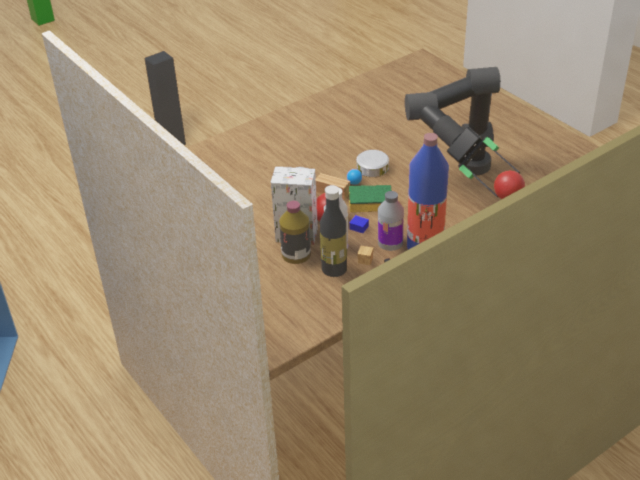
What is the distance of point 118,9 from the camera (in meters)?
4.80

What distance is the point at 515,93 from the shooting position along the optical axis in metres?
4.04

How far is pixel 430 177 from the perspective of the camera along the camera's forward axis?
2.10 m

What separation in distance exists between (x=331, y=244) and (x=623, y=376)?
34.12 inches

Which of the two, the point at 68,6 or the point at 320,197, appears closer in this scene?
the point at 320,197

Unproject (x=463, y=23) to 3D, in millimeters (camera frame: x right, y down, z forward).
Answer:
(688, -1038, 4566)

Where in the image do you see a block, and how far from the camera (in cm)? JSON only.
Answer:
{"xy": [330, 180], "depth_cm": 242.7}

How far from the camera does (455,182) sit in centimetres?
247.2

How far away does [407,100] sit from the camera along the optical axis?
2.31 meters

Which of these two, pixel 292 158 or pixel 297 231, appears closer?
pixel 297 231

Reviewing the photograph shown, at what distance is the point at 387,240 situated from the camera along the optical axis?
225.3cm

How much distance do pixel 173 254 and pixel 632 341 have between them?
1140mm

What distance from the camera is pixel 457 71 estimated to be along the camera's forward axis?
2905mm

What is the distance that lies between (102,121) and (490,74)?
0.93 meters

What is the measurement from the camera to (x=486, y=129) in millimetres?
2426

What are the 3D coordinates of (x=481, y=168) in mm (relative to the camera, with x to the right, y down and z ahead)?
(419, -186, 2475)

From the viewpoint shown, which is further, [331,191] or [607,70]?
[607,70]

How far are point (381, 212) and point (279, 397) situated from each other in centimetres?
83.6
